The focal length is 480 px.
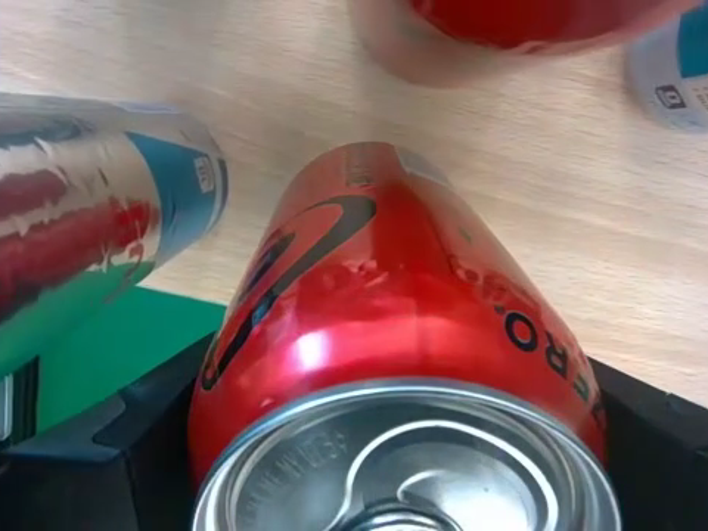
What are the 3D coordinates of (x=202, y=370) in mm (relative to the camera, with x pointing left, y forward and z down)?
(23, 72, 16)

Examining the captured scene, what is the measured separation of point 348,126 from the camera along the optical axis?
174mm

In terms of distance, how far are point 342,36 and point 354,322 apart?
0.135 m

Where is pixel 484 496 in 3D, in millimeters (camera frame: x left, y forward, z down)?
(-18, 66, 32)

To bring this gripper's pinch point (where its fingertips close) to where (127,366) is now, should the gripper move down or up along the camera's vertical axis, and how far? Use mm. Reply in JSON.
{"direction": "down", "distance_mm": 35}

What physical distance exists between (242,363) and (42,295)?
44 millimetres

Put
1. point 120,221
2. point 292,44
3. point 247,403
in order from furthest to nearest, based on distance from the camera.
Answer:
1. point 292,44
2. point 120,221
3. point 247,403

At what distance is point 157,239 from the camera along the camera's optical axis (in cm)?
12.3

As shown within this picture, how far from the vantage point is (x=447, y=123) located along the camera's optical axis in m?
0.174

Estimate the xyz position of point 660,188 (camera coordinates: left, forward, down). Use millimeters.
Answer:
(-112, 179, -28)

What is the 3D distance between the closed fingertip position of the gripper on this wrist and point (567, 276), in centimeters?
11.3

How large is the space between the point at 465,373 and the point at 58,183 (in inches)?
3.09

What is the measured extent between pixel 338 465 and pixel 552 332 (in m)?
0.037

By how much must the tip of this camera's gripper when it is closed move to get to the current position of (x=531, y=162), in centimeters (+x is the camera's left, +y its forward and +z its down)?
(-5.9, 6.7, -5.8)

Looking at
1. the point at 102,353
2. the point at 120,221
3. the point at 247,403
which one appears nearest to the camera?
the point at 247,403

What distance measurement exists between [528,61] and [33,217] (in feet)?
0.513

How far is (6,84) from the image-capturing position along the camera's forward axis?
170mm

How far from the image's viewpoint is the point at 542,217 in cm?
18.3

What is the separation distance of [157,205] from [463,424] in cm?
9.5

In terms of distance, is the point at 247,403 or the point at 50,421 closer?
the point at 247,403

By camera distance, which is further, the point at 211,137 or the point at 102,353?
the point at 102,353

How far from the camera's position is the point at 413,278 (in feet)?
0.225

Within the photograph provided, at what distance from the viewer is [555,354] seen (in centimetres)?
6.9

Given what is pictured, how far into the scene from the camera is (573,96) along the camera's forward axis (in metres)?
0.170

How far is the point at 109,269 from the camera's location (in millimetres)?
102

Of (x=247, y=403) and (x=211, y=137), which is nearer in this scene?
(x=247, y=403)

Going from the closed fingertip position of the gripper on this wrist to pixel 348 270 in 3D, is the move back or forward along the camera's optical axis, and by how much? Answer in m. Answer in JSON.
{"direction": "back", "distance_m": 0.040}
